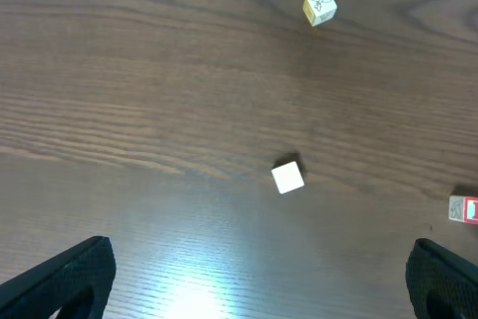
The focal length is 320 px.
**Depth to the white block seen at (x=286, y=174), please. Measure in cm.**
37.7 cm

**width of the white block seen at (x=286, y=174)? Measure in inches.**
1.2 in

